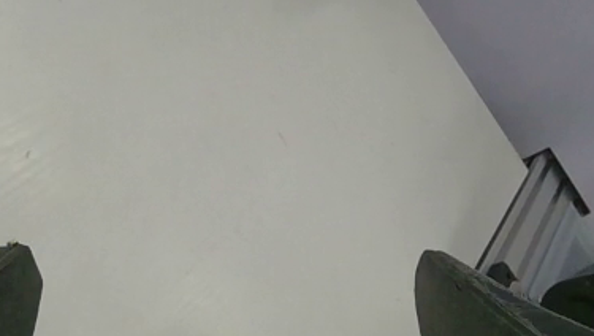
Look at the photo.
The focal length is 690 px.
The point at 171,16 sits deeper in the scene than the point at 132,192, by 7.6 cm.
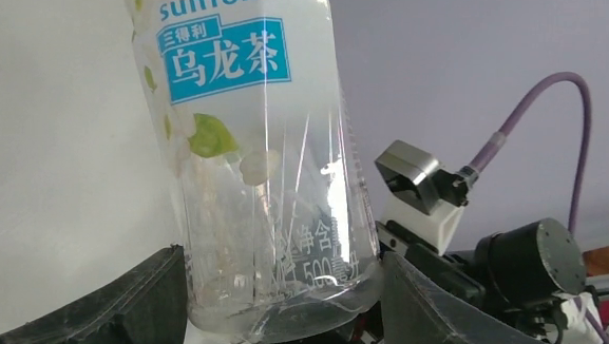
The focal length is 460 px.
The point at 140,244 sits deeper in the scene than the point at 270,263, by 26.0 cm.
